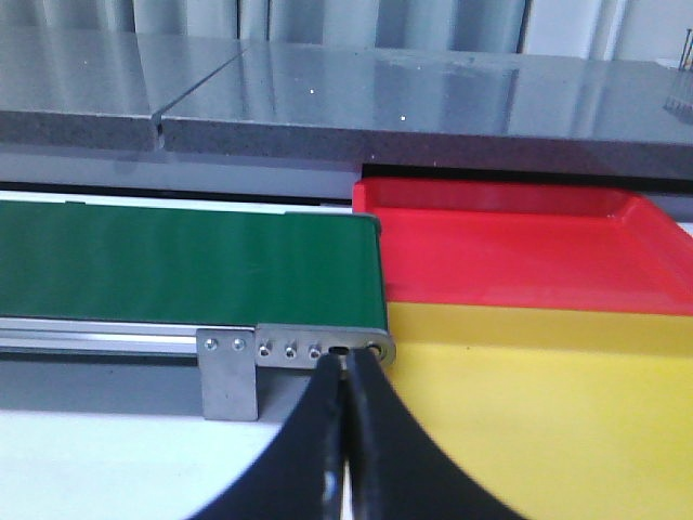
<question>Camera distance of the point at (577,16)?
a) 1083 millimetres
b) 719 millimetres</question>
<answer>a</answer>
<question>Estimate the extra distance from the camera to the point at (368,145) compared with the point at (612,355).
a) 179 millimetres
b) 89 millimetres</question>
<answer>a</answer>
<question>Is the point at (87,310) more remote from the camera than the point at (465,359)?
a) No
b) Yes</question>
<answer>a</answer>
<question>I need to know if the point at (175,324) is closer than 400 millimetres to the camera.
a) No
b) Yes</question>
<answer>b</answer>
